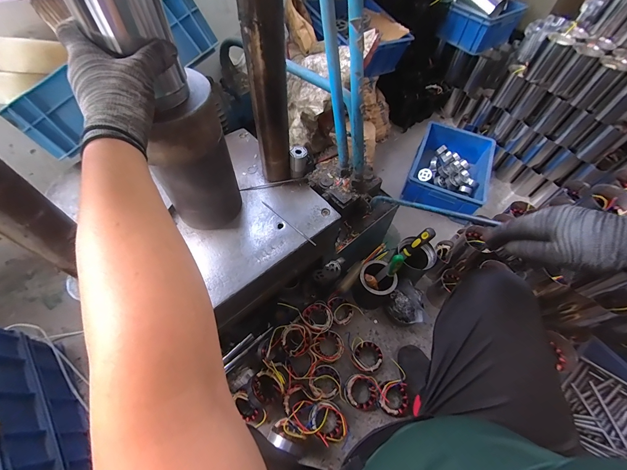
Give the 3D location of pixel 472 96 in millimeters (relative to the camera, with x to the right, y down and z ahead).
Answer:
(805, -700, 1420)

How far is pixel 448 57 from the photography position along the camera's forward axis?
141.9 centimetres

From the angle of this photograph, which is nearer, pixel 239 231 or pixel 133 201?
pixel 133 201

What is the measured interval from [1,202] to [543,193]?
1606mm

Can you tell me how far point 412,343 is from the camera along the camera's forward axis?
899mm

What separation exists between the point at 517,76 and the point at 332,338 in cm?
121.5

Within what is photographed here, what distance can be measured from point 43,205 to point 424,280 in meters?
1.015

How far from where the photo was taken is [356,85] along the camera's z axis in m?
0.550

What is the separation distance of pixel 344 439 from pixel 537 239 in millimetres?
689

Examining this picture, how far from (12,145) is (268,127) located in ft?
2.469

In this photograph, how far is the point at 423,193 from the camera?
1.110m

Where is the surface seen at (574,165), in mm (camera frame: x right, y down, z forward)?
(973, -260, 1047)

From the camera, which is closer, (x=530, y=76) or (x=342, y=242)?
(x=342, y=242)

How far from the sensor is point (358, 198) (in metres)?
0.761

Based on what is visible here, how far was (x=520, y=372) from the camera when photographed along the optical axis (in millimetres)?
465

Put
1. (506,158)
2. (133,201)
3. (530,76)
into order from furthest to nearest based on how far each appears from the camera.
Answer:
(506,158)
(530,76)
(133,201)

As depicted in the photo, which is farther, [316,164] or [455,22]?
[455,22]

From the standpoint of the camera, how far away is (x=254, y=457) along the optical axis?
0.191 m

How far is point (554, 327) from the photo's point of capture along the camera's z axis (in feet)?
2.272

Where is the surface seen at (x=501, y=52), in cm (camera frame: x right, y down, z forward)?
(93.0, -90.7, 139.0)

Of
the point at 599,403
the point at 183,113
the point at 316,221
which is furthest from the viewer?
the point at 599,403

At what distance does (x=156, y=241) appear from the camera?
222 mm

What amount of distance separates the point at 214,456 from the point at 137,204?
19.6 cm
